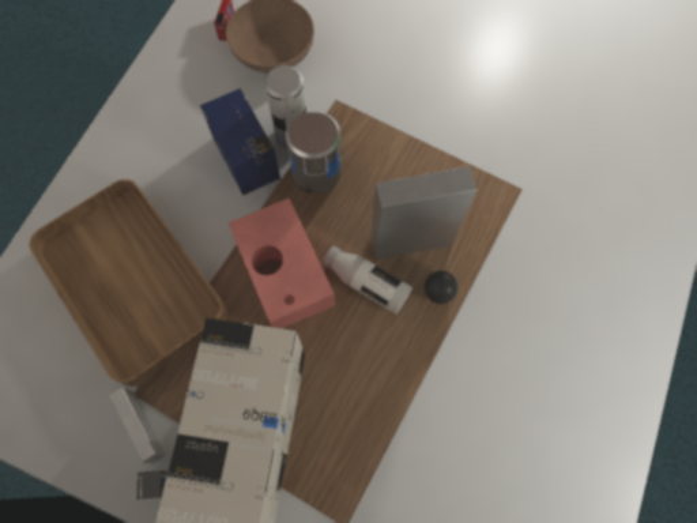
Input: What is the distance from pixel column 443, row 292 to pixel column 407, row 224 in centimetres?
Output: 10.9
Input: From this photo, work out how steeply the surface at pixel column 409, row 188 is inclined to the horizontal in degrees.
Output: 0
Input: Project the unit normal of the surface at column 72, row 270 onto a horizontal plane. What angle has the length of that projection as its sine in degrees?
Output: 0
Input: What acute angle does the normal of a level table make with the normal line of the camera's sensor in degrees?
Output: 20
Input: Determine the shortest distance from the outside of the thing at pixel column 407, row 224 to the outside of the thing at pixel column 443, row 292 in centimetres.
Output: 4.1
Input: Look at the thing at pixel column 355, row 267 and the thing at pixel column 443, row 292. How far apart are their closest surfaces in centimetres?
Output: 1.7
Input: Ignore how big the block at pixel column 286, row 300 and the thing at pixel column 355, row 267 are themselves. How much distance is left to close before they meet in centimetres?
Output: 0.7
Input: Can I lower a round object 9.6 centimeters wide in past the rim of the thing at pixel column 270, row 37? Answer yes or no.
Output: yes
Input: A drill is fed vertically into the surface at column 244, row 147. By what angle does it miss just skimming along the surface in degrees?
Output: 90
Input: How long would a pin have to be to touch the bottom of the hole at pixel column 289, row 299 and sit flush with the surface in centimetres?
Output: 0.8
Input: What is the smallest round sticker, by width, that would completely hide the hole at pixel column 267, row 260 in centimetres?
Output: 4.3
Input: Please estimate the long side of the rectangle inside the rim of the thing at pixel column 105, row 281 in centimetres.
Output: 25.6
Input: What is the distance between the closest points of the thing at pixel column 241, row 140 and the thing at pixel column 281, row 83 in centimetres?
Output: 2.2
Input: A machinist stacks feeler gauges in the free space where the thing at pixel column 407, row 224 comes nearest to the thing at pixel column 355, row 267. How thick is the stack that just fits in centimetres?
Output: 1.4
